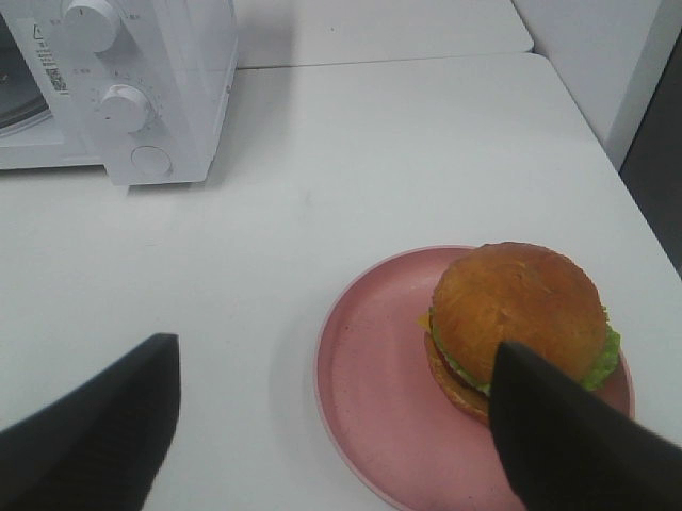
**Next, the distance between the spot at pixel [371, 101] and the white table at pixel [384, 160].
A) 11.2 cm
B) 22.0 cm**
A

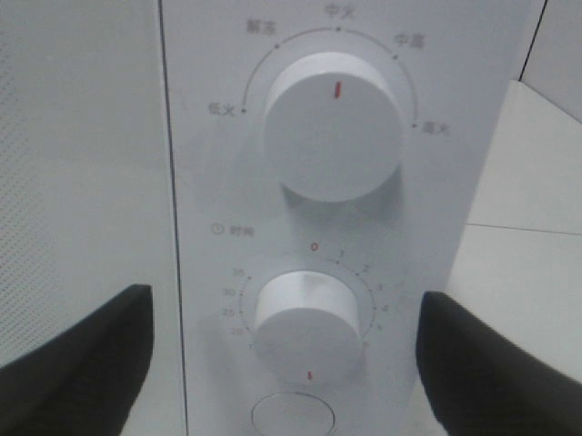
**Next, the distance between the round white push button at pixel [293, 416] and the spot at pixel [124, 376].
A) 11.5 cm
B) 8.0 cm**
A

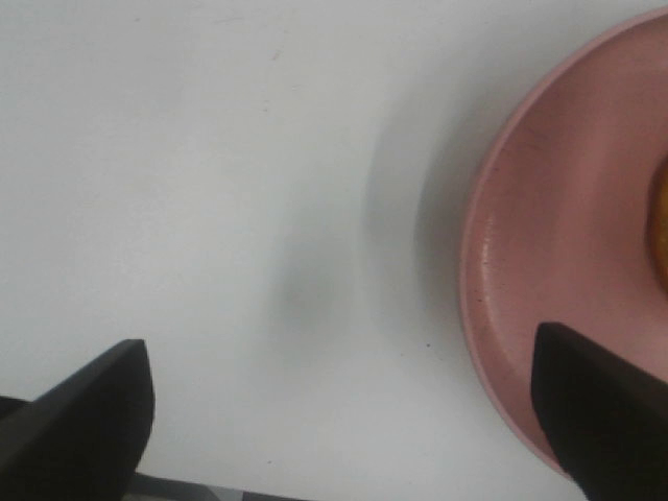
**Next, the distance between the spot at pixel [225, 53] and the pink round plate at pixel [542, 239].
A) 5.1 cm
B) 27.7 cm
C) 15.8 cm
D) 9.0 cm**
C

